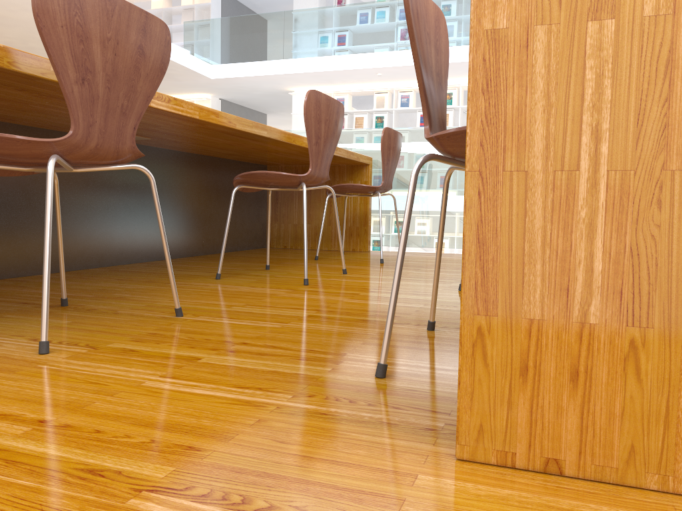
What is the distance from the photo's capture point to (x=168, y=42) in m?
1.38

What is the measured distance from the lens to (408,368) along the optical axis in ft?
3.30

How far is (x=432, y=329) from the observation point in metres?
1.33

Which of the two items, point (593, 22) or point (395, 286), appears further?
point (395, 286)

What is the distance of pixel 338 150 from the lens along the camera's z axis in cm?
318

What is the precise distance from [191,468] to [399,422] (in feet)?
0.88

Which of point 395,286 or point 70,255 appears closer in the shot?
point 395,286

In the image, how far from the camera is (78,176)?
2.42 m

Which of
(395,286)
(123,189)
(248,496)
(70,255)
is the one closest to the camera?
(248,496)

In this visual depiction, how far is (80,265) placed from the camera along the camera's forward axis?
245 cm

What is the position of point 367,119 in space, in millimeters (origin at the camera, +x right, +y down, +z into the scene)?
(455, -2297, 9962)

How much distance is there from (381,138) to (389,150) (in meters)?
0.12

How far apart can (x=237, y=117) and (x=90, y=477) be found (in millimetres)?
1756

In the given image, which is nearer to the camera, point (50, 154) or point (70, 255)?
point (50, 154)

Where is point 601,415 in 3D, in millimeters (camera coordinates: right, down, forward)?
(259, 159, 587)

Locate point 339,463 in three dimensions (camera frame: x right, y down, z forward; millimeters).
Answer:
(-2, 221, 628)

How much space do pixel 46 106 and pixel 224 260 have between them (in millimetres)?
1375

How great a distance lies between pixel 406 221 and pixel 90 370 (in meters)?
0.57

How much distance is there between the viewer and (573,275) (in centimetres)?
59

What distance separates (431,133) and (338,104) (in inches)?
53.0

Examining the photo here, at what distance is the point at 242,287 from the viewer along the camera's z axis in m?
2.01

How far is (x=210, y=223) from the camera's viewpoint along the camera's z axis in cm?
335

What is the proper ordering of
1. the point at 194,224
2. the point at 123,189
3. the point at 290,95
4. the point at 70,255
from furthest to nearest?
1. the point at 290,95
2. the point at 194,224
3. the point at 123,189
4. the point at 70,255
